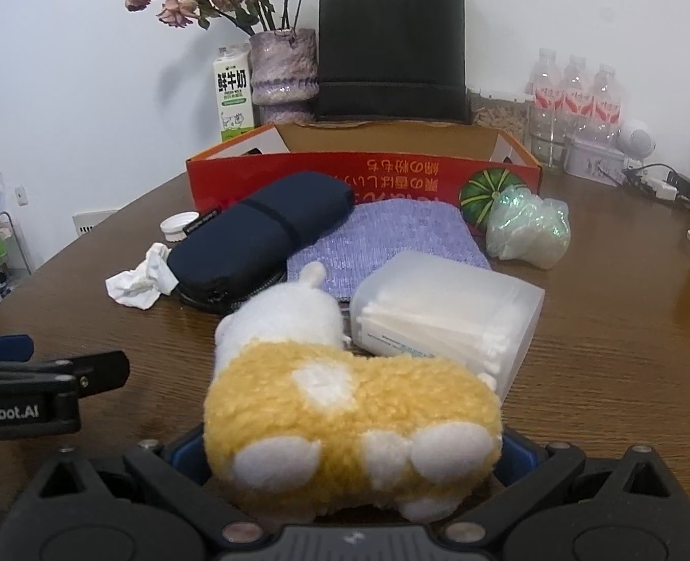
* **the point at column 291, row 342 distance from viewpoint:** 12.4 cm
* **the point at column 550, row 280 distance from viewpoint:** 25.9 cm
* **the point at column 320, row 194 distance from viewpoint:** 27.1 cm
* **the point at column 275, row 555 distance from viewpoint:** 4.5 cm
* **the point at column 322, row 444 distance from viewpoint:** 9.2 cm
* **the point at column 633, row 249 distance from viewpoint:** 31.4 cm
